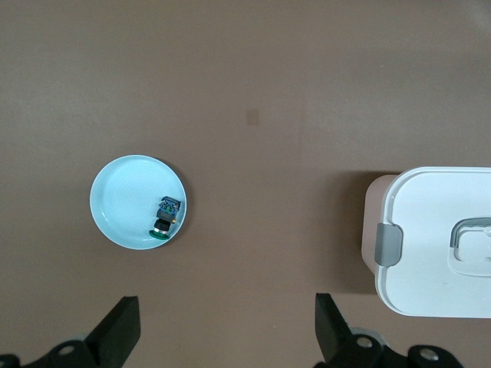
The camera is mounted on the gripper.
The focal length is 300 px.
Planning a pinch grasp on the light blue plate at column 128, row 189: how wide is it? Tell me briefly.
Just about 0.181 m.
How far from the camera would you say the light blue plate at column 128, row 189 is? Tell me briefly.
Estimated at 0.577 m.
